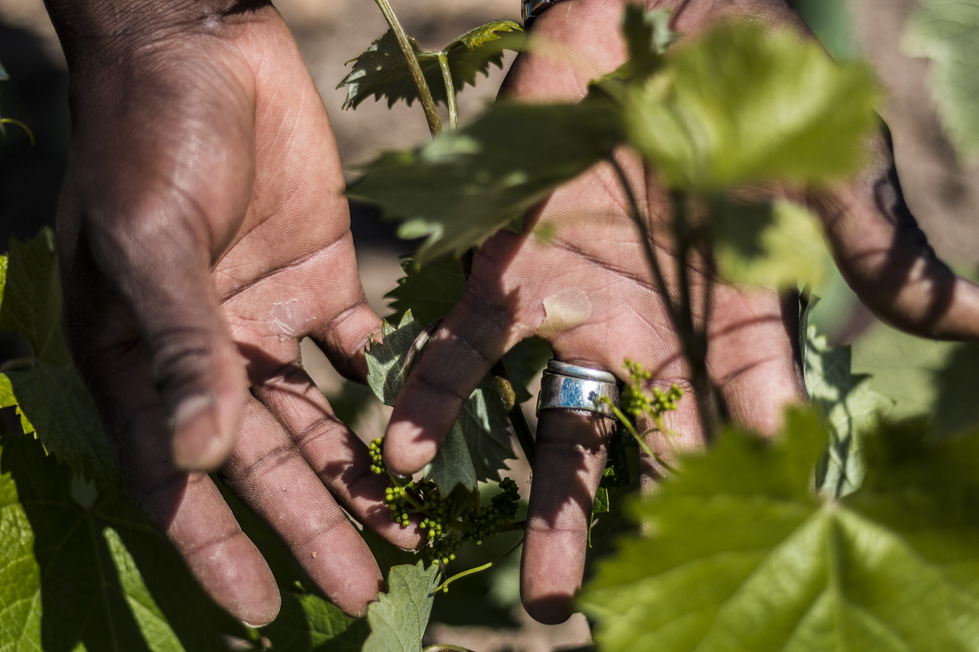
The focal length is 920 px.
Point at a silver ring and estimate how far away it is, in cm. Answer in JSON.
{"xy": [577, 389], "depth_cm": 28.8}
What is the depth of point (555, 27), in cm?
31.8
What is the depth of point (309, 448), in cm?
31.0
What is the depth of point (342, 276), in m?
0.34
